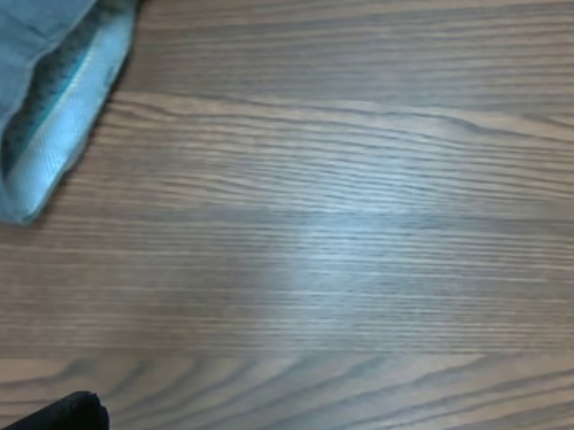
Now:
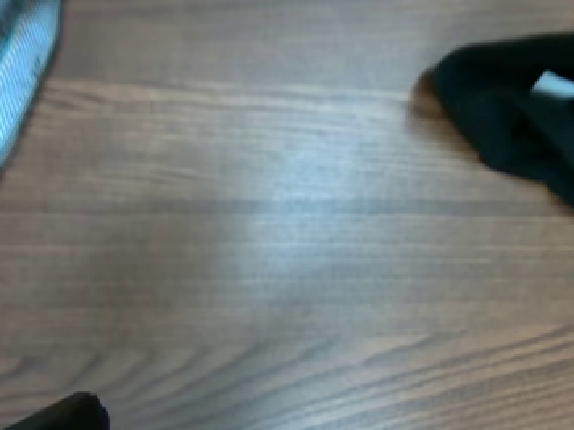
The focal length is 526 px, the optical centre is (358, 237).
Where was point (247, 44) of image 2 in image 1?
[305, 61]
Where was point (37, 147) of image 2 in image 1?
[103, 154]
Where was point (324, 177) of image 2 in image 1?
[377, 191]
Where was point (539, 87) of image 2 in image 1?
moved
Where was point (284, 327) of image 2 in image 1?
[333, 341]
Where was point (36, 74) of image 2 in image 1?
[107, 85]
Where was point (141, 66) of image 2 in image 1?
[203, 81]
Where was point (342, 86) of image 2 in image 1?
[396, 102]
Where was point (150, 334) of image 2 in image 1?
[199, 342]
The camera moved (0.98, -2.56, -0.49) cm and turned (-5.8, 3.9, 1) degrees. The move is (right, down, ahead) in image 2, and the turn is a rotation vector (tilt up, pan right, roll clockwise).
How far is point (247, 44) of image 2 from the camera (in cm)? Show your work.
Match in image 1: (305, 61)
Lens distortion: small
Corrected for the turn = (305, 61) rotated by (5.8, -3.9, -1) degrees = (262, -1)
Shift in y = -1 − 44 = -45 px
Pixels from centre = -1 − 237 = -238 px
Depth = (focal length × move down − pixels from centre × move ahead) / shift = (526 × (-2.56) − (-238) × (-0.49)) / (-45) = (-1346.56 − 116.62) / (-45) = -1463.18 / (-45) = 32.5 cm
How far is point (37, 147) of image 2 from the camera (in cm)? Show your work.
Match in image 1: (103, 154)
Lens distortion: small
Corrected for the turn = (103, 154) rotated by (5.8, -3.9, -1) degrees = (49, 99)
Shift in y = 99 − 147 = -48 px
Pixels from centre = 99 − 237 = -138 px
Depth = (focal length × move down − pixels from centre × move ahead) / shift = (526 × (-2.56) − (-138) × (-0.49)) / (-48) = (-1346.56 − 67.62) / (-48) = -1414.18 / (-48) = 29.5 cm
